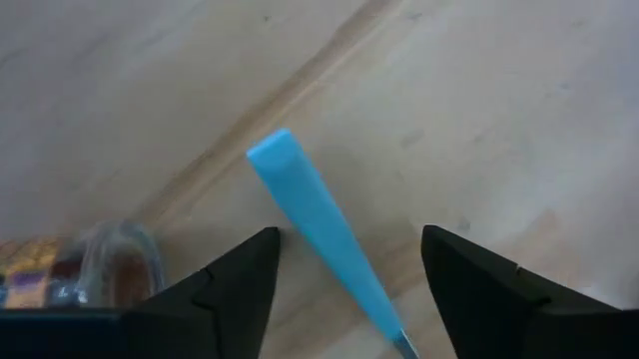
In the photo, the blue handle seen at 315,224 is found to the left of the gripper.
